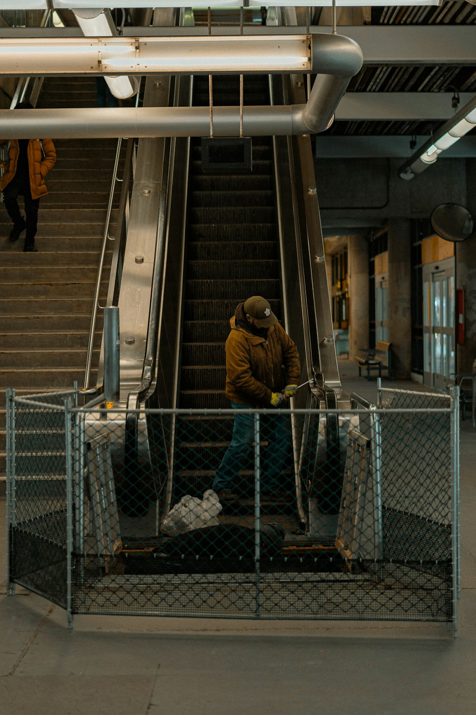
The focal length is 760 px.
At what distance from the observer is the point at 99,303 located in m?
8.25

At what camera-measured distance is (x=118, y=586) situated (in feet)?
14.0

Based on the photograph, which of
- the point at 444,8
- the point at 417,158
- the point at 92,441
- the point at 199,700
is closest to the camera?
the point at 199,700

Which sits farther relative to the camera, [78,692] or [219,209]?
[219,209]

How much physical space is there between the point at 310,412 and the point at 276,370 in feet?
7.59

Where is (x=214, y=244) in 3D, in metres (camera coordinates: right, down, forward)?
(-0.27, -1.31, 8.83)

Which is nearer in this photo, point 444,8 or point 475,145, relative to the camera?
point 444,8

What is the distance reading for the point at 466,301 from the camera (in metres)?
13.2

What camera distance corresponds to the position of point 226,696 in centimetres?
331

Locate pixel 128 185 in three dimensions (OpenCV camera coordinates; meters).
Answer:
(-1.25, -1.95, 8.65)

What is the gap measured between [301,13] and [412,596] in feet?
30.6

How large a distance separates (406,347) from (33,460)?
41.3ft

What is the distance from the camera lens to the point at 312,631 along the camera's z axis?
3988 millimetres

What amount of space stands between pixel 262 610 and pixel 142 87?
415 inches

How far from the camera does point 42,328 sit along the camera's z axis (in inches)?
327

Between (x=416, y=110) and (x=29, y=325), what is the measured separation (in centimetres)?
654

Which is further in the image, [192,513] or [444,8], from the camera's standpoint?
[444,8]

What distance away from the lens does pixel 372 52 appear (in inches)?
328

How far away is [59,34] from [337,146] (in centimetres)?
700

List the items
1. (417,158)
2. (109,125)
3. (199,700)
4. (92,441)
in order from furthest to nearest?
(417,158) > (109,125) > (92,441) > (199,700)

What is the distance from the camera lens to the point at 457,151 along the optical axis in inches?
533

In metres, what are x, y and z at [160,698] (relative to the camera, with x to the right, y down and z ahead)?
(-0.34, 1.47, 3.29)

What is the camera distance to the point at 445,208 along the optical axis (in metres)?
12.8
